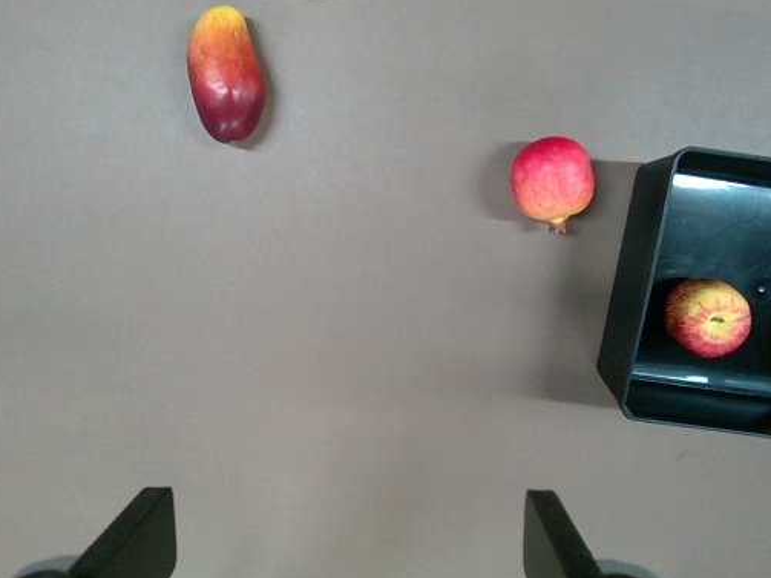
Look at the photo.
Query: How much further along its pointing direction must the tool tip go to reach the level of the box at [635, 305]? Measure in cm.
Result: 37.2
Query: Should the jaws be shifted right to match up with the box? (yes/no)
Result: yes
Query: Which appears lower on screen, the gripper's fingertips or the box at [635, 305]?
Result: the gripper's fingertips
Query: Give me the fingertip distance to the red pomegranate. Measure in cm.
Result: 42.4
